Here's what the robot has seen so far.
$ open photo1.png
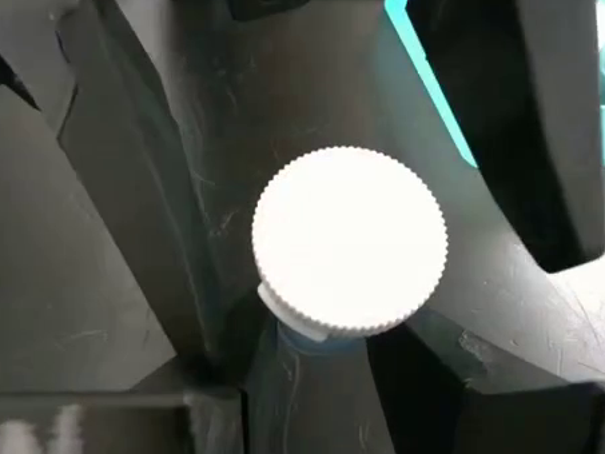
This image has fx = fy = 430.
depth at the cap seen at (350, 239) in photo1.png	6 cm
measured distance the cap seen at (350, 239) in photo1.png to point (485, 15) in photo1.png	4 cm
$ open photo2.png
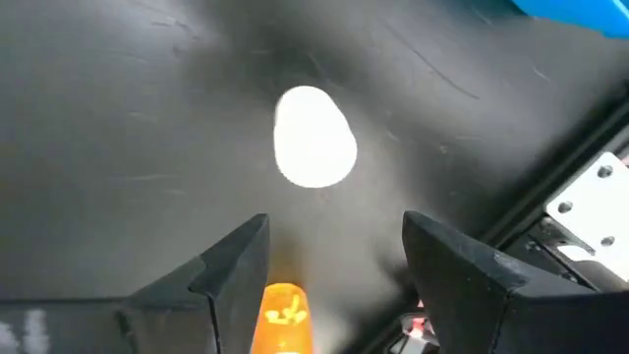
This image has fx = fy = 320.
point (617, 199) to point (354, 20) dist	20 cm
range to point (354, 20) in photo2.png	17 cm
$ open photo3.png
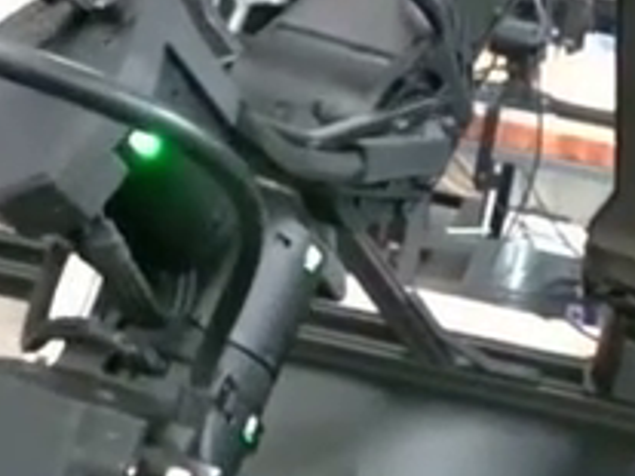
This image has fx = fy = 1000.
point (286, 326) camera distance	32 cm
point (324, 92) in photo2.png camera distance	18 cm
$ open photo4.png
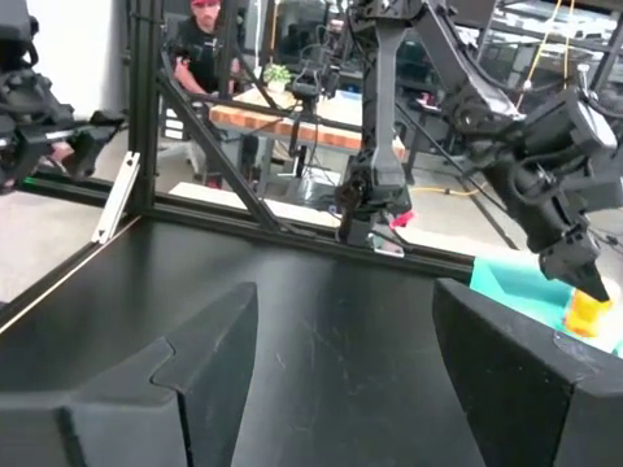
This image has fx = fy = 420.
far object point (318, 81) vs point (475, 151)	point (318, 81)
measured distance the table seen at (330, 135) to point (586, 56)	429 cm
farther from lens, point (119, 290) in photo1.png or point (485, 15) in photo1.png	point (119, 290) in photo1.png
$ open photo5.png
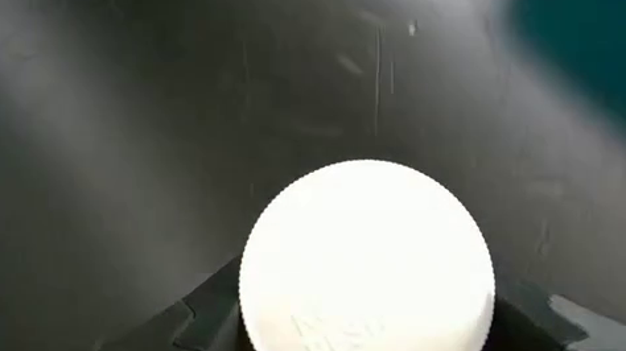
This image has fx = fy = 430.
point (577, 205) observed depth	18 cm
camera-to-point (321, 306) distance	7 cm
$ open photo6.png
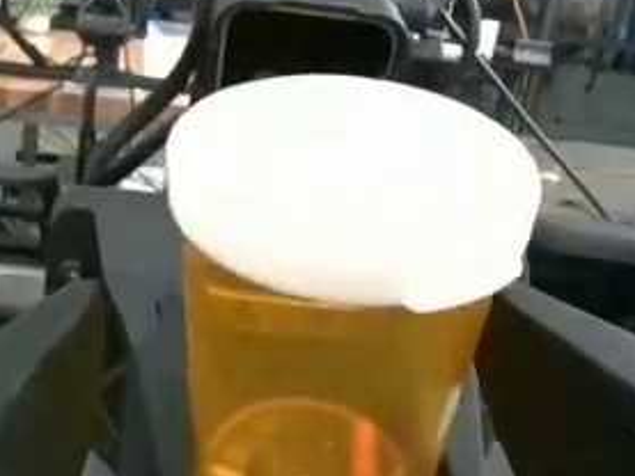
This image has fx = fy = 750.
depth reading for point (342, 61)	19 cm
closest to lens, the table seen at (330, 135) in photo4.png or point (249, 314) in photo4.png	point (249, 314) in photo4.png
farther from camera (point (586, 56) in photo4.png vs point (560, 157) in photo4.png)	point (586, 56) in photo4.png
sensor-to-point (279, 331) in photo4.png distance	49 cm
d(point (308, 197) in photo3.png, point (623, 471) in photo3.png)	38 cm
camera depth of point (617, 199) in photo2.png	20 cm
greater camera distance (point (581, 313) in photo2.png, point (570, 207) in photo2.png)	point (570, 207) in photo2.png
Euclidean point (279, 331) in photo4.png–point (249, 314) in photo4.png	41 cm
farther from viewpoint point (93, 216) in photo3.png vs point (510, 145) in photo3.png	point (510, 145) in photo3.png
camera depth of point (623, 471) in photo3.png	61 cm
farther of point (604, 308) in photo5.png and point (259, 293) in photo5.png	point (604, 308) in photo5.png
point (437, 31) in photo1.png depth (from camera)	8 cm
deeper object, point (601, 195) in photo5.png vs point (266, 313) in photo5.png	point (601, 195) in photo5.png
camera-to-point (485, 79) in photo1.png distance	7 cm
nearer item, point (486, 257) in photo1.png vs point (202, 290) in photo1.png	point (202, 290) in photo1.png
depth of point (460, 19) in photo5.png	22 cm
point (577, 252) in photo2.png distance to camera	20 cm
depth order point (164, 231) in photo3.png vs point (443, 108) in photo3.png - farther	point (443, 108) in photo3.png
